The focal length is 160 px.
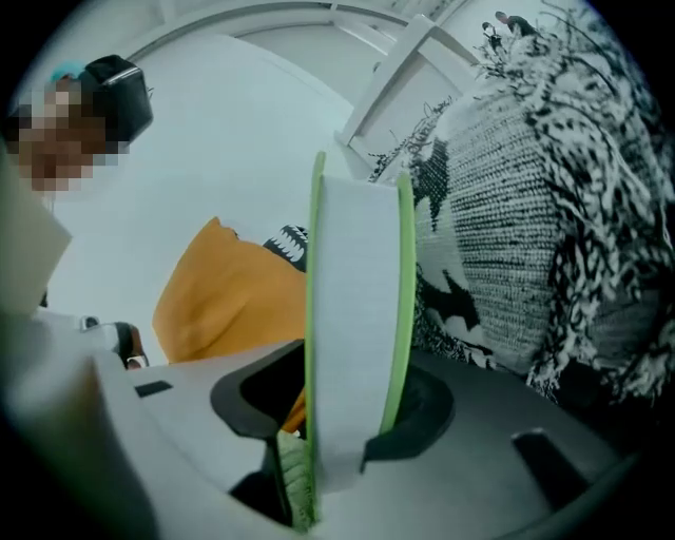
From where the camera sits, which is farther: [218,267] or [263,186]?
[263,186]

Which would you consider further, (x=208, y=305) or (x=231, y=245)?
(x=231, y=245)

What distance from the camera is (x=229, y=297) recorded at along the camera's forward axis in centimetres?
25.1

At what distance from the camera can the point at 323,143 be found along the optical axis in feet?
1.754

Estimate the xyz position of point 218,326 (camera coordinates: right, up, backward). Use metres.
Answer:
(-0.202, -0.107, -0.229)

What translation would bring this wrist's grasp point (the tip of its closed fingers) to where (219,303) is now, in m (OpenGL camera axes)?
(-0.203, -0.018, -0.141)

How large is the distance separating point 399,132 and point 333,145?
0.266 metres

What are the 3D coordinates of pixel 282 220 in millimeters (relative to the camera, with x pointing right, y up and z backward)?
(-176, 139, -494)

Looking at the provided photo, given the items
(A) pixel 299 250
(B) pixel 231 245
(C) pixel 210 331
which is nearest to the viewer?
(C) pixel 210 331

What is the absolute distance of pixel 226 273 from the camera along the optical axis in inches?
10.90

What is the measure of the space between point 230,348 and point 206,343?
4.9 centimetres

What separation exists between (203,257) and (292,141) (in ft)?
1.648

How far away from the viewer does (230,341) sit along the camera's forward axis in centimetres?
22.4

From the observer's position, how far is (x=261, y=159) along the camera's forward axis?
0.468m

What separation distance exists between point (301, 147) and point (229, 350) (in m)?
0.648

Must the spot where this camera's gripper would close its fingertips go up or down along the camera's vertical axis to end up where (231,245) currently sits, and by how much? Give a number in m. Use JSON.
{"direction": "up", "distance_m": 0.097}

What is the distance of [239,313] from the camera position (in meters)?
0.237

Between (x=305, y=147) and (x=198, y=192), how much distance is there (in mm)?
407

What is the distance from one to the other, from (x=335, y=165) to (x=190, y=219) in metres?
0.543

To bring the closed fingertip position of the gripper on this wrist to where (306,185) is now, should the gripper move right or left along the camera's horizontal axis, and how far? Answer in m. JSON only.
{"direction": "left", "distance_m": 0.097}

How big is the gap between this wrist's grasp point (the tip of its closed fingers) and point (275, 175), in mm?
555

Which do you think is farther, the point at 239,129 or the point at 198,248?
the point at 239,129

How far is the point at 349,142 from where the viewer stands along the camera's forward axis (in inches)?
20.74

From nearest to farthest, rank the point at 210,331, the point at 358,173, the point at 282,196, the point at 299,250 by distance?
1. the point at 210,331
2. the point at 299,250
3. the point at 282,196
4. the point at 358,173

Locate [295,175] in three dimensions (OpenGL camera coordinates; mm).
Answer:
(-141, 306, -506)

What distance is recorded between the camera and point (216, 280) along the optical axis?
0.887 feet

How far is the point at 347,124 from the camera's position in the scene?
1.508 feet
